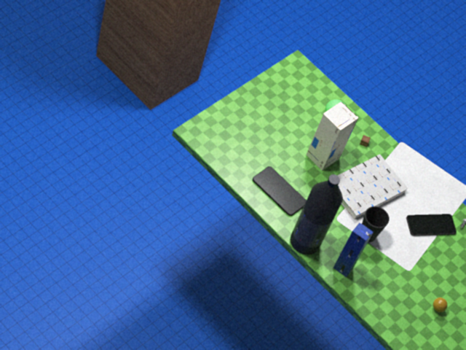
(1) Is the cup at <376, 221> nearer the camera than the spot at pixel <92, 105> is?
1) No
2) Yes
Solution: 2) Yes
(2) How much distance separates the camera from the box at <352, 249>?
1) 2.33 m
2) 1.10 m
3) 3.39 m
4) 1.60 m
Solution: 3) 3.39 m
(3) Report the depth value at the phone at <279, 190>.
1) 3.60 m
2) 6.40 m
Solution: 1) 3.60 m
